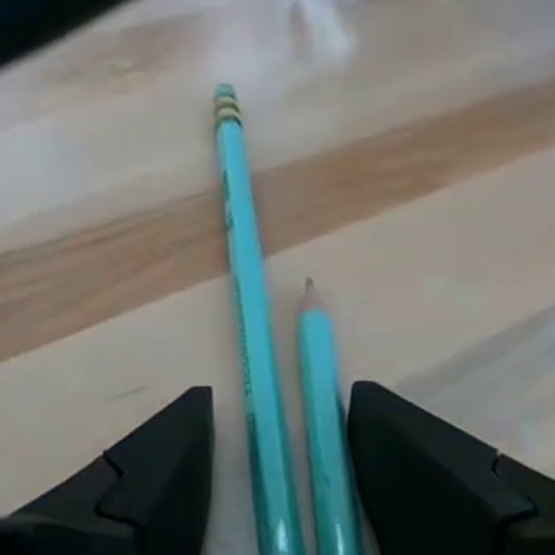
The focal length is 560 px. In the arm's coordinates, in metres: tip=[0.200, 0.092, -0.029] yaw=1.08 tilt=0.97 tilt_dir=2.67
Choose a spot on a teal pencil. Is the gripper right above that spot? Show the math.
Teal pencil: at (252, 328)
Going straight down, the gripper lands at: (286, 413)
Offset right in the picture ≈ -0.006 m
Offset up in the picture ≈ 0.014 m
Picture right, in the arm's axes = (cos(yaw), sin(yaw)) = (cos(1.08), sin(1.08)) = (0.471, 0.882)
Picture up, in the arm's axes = (-sin(yaw), cos(yaw)) = (-0.882, 0.471)
Move = offset right * picture right + offset up * picture up = -0.006 * (0.471, 0.882) + 0.014 * (-0.882, 0.471) = (-0.015, 0.001) m
Goal = tip + move = (0.200, 0.092) + (-0.015, 0.001) = (0.185, 0.093) m
Length of the move = sqrt((-0.015)^2 + 0.001^2) = 0.015 m
Lined up (within 0.02 m)? 0.015 < 0.02, so yes
